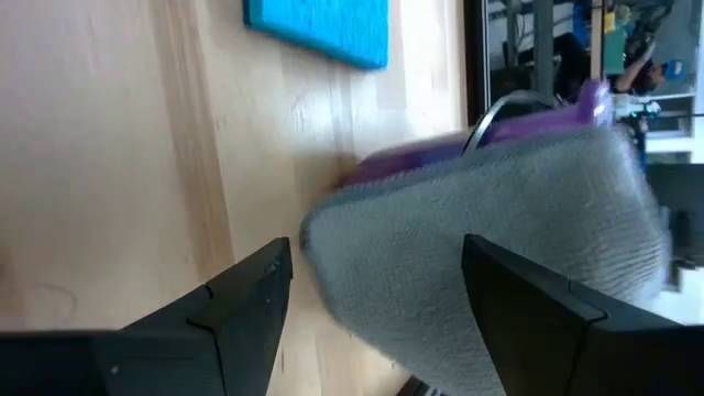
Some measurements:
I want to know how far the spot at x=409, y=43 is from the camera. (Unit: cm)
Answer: About 29.0 cm.
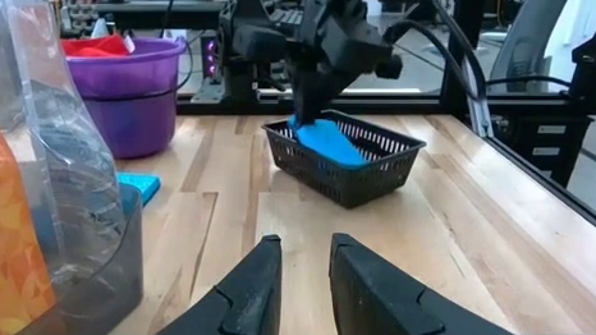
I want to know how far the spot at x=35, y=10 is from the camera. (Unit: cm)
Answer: About 22.4 cm.
